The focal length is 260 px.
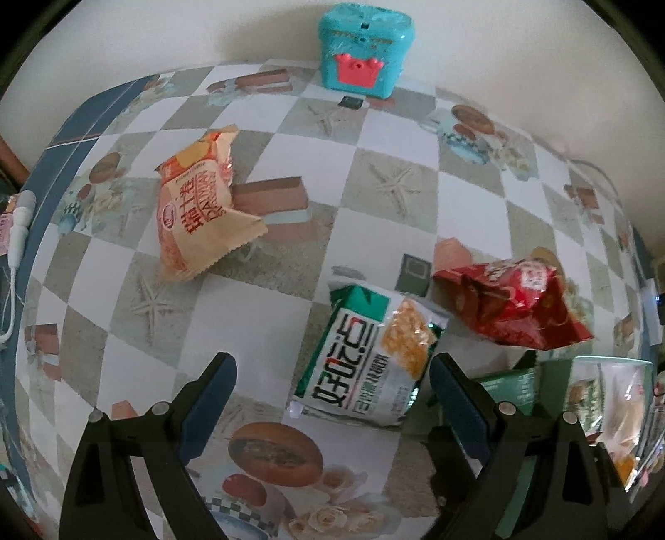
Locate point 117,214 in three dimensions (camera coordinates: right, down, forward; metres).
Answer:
(-0.176, -0.059, 0.149)

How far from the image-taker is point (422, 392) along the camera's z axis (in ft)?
0.427

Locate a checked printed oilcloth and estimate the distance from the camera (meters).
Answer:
(266, 316), 0.137 meters

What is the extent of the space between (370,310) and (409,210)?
8.7 centimetres

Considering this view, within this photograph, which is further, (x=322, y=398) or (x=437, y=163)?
(x=437, y=163)

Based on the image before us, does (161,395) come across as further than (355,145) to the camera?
No

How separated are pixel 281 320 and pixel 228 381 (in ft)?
0.157

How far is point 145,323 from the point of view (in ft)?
0.426

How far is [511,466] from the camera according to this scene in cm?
4.1

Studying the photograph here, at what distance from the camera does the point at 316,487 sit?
0.365ft

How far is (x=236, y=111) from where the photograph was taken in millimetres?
185

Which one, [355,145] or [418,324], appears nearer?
[418,324]

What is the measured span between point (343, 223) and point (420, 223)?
0.169 feet

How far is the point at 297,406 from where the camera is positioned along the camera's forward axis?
0.402 ft

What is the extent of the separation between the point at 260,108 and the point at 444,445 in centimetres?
28.3

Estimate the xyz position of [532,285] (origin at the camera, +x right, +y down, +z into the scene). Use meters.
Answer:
(0.089, 0.000, 0.088)

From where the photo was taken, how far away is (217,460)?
11.1 cm

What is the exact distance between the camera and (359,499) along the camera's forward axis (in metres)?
0.110
